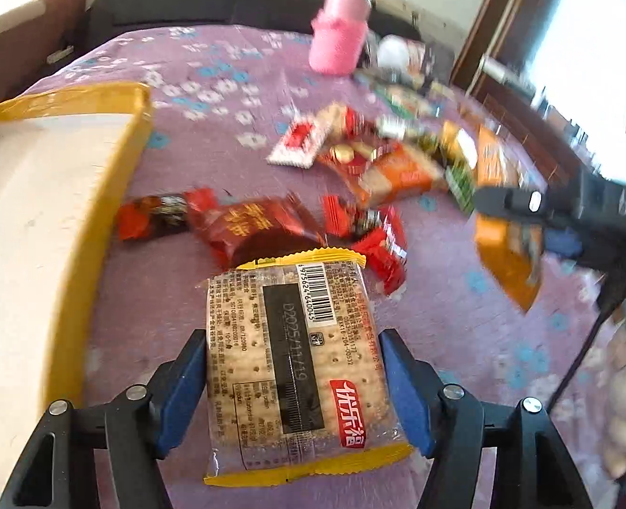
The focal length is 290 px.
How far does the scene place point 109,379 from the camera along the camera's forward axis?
0.10 m

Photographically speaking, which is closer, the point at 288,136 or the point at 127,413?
the point at 127,413

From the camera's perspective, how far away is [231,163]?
21.6cm

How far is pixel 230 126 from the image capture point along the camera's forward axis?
0.25 metres

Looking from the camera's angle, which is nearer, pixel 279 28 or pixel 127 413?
pixel 127 413

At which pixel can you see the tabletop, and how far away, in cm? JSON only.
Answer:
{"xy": [475, 349], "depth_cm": 17.1}

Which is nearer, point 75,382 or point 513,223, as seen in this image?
point 75,382

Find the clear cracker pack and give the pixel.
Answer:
[296,368]

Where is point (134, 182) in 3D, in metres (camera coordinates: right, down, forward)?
(-0.128, -0.053, 0.178)

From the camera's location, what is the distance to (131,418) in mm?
57

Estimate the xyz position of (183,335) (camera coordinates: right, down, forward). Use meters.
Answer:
(-0.064, 0.040, 0.131)

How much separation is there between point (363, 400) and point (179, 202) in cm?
14.8

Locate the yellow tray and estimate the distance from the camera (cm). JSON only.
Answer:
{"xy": [119, 182], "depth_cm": 14.8}

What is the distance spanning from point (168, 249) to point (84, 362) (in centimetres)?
8.2

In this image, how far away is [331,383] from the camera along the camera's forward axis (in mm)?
98

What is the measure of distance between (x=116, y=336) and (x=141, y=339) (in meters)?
0.01

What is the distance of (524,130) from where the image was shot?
34.00 inches

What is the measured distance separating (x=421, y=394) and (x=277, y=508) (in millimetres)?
86

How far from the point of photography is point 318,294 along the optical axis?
0.392ft

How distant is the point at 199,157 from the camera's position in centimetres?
21.1
